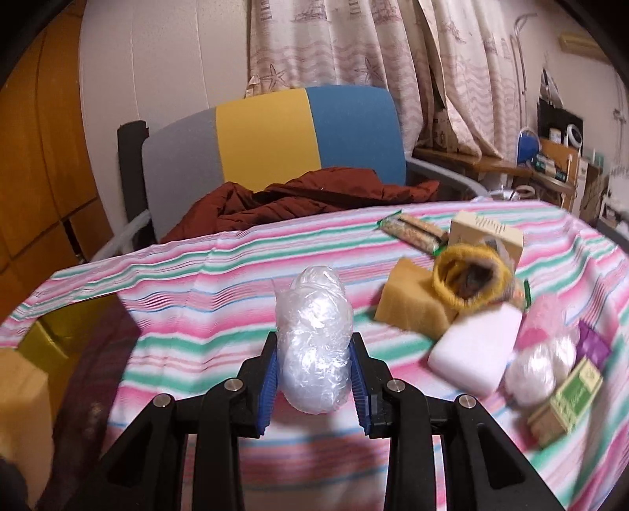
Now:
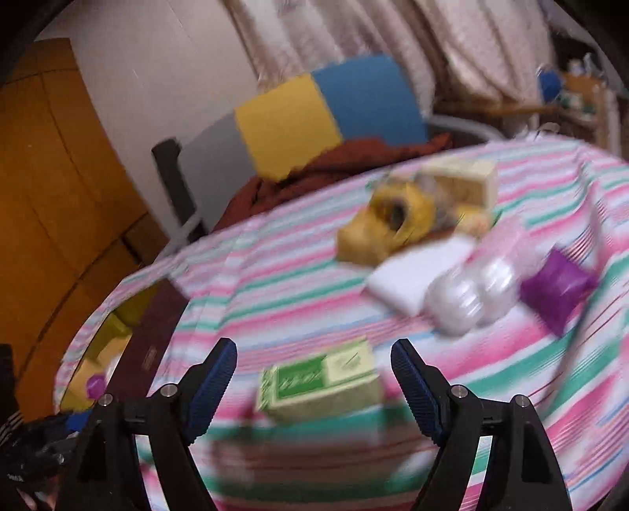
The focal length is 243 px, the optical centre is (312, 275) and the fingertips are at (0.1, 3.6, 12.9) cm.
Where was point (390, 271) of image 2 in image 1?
[459, 342]
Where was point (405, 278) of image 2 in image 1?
[479, 353]
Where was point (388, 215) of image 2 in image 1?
[455, 277]
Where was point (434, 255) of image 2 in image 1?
[496, 324]
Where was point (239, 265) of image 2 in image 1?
[213, 295]
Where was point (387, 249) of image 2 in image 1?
[450, 315]
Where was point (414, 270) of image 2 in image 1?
[485, 344]
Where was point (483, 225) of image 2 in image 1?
[522, 294]
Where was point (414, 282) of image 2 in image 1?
[487, 357]
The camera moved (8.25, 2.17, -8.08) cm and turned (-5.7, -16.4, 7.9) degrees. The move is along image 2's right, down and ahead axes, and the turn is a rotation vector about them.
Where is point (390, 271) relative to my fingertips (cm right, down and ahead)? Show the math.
Match in image 1: (459, 342)
Lens distortion: too large to triangulate
Depth by eye ≈ 19.4 cm
Right of the camera ≈ 6.4 cm
Down from the camera ≈ -0.4 cm
From the fingertips = (right, down, depth) - fingertips = (6.4, -0.4, 19.4) - (0.1, 3.6, 12.9) = (6.3, -4.0, 6.5) cm
Between the fingers? no
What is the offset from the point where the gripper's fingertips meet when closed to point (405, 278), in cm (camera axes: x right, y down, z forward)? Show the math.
Match in image 1: (479, 353)
Lens distortion: too large to triangulate
Depth by eye ≈ 18.0 cm
Right of the camera ≈ 7.2 cm
Down from the camera ≈ 0.2 cm
From the fingertips = (right, down, depth) - fingertips = (7.2, 0.2, 18.0) - (0.1, 3.6, 12.9) = (7.1, -3.4, 5.1) cm
Between the fingers? no
